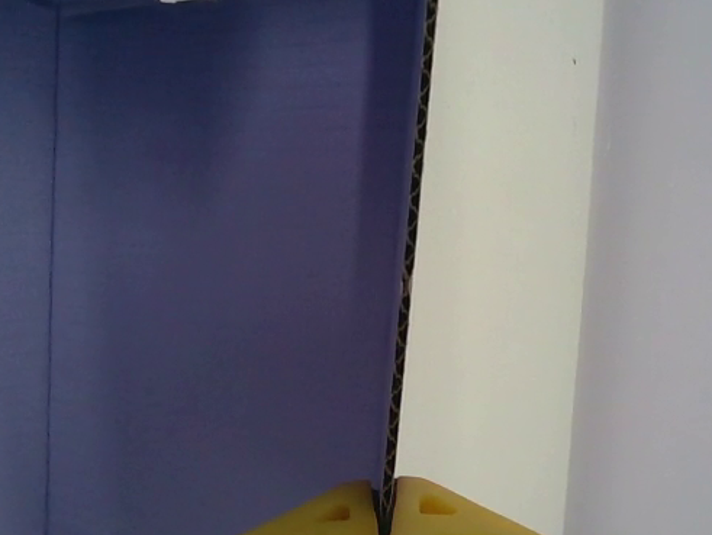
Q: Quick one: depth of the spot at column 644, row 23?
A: 42.0cm
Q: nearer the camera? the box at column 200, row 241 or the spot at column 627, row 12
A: The box at column 200, row 241
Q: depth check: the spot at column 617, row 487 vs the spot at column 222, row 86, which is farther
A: The spot at column 617, row 487
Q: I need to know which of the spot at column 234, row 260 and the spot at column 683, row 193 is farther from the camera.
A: The spot at column 683, row 193
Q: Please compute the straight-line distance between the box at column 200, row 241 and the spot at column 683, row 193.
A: 38.7cm
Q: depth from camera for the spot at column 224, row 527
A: 13.9cm
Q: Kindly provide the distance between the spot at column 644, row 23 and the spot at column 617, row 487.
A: 36.6cm
